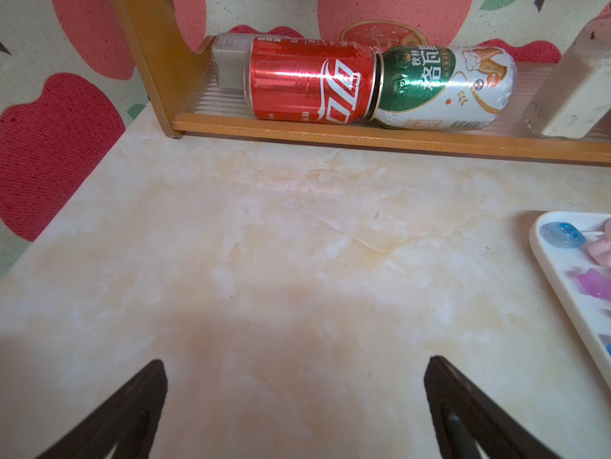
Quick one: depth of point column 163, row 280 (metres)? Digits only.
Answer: 0.176
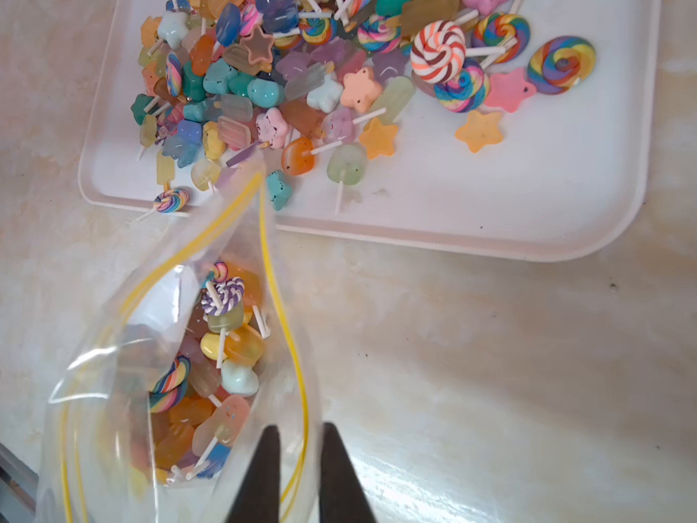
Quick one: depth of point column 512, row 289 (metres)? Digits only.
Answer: 0.183
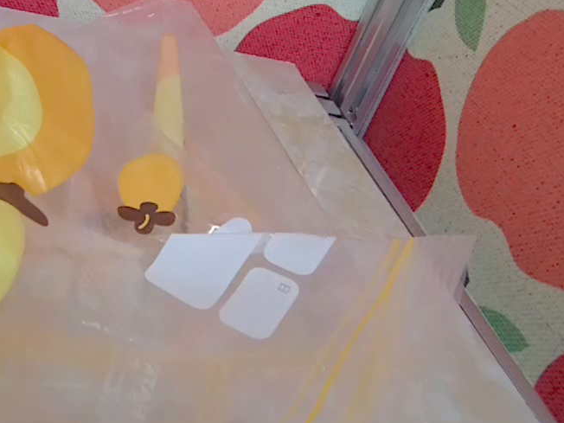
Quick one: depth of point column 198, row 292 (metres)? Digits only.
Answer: 0.205
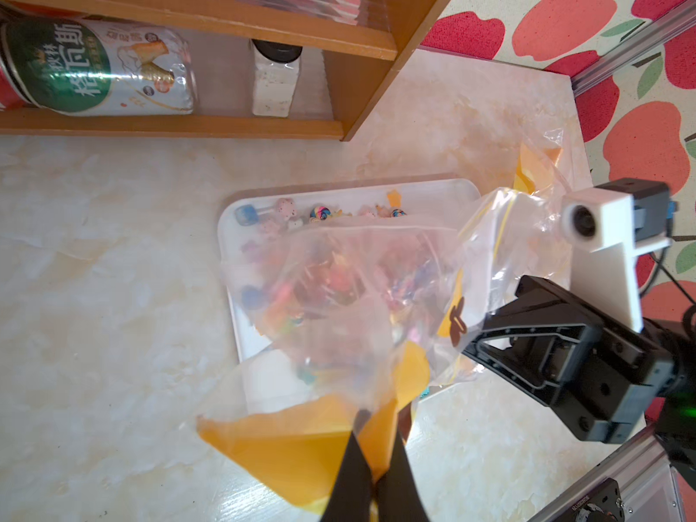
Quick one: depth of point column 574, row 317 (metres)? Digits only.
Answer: 0.167
